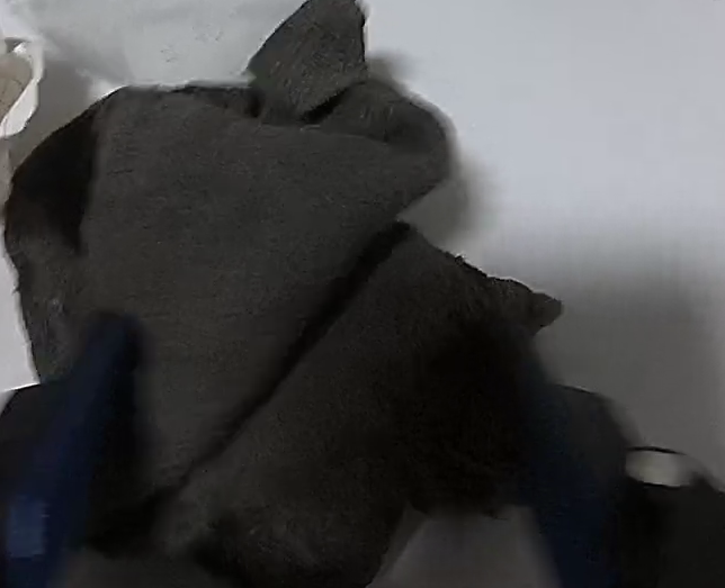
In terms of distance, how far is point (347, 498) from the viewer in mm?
104

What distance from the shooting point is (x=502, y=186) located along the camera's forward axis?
164 millimetres

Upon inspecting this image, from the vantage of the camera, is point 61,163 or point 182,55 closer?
point 61,163

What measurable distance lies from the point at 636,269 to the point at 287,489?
0.099 meters

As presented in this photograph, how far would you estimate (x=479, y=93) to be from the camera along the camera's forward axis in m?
0.178

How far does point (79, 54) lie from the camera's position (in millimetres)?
160

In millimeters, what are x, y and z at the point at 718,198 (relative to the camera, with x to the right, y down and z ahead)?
(97, -22, 170)

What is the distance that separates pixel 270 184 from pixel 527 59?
0.358 feet

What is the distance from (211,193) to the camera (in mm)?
114

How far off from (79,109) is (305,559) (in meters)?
0.122

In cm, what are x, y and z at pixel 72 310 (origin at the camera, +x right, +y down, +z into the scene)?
(-5.0, 0.4, 11.4)

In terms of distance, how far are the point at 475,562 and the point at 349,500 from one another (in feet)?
0.107

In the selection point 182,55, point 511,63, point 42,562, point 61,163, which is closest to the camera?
point 42,562

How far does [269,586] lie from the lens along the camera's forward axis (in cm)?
10.2

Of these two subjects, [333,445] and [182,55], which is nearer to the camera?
[333,445]

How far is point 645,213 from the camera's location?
0.164 meters

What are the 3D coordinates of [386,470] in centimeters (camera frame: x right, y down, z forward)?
(0.4, 2.8, 10.8)

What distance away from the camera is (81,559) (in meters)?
0.111

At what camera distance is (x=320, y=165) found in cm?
11.5

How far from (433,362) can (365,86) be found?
0.057m

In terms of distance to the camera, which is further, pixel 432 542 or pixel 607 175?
pixel 607 175

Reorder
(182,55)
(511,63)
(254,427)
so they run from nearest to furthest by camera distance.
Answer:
1. (254,427)
2. (182,55)
3. (511,63)
